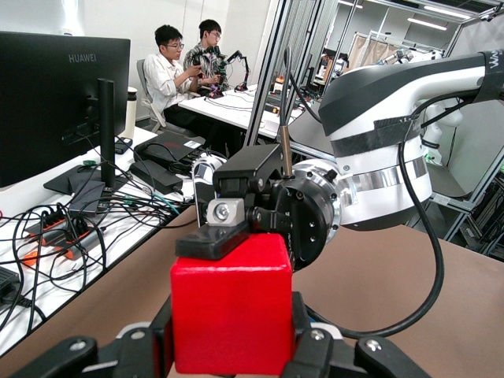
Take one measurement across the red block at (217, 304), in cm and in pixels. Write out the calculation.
Actual size: about 4.8 cm
Edges: (172, 306), (290, 303)
Size in the image = sqrt((290 - 172)^2 + (306 - 303)^2) = 118 px
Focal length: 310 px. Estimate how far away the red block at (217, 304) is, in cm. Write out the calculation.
Depth = focal length * actual size / size in the image = 310 * 4.8 / 118 = 12.6 cm
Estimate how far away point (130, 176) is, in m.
1.05
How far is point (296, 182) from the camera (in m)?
0.28
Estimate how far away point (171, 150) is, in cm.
122.5
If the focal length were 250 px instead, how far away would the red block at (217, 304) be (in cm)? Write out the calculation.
Depth = focal length * actual size / size in the image = 250 * 4.8 / 118 = 10.2 cm
